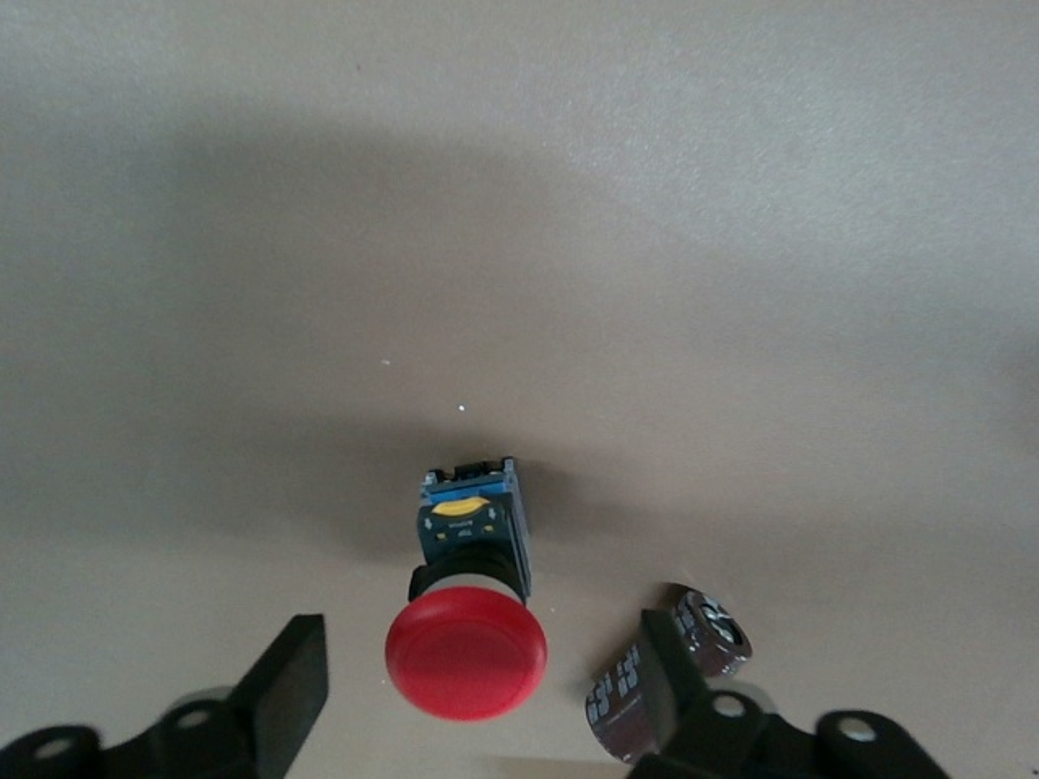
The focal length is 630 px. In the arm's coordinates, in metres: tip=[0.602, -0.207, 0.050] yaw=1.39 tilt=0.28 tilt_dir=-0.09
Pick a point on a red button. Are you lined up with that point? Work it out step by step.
Red button: at (465, 651)
Spot straight below the gripper: (485, 634)
Offset right in the picture ~ -0.004 m
Offset up in the picture ~ 0.009 m, ignoring height (the point only appears below the landing spot because of the viewpoint)
Picture right, in the arm's axes = (cos(yaw), sin(yaw)) = (cos(1.39), sin(1.39)) = (0.180, 0.984)
Picture up, in the arm's axes = (-sin(yaw), cos(yaw)) = (-0.984, 0.180)
Move = offset right * picture right + offset up * picture up = -0.004 * (0.180, 0.984) + 0.009 * (-0.984, 0.180) = (-0.010, -0.002) m
Target = tip + move = (0.602, -0.207) + (-0.010, -0.002) = (0.592, -0.209) m
Distance to move = sqrt((-0.010)**2 + (-0.002)**2) = 0.010 m
Lined up (within 0.02 m)? 0.010 < 0.02, so yes
